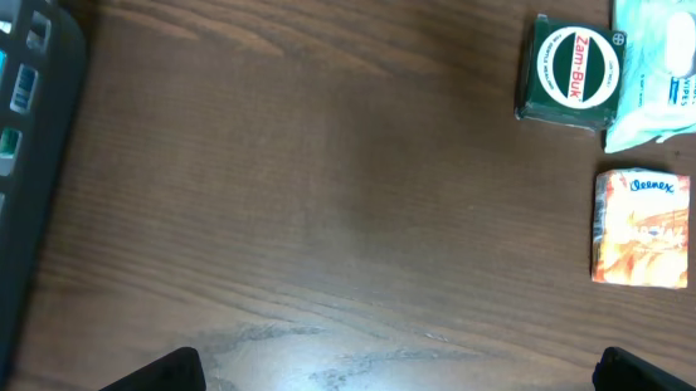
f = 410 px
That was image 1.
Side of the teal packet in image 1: right.
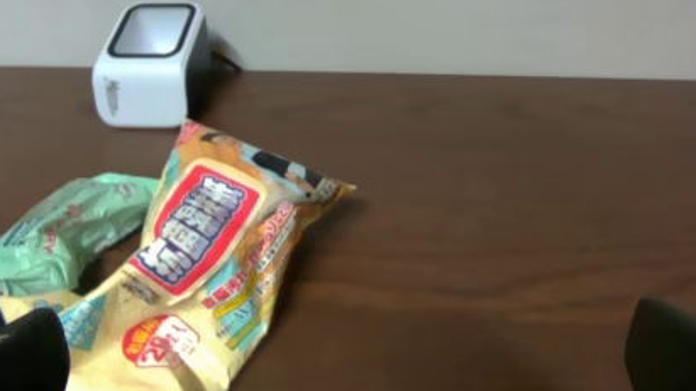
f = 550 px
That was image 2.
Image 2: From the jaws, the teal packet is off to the left as seen in the photo.
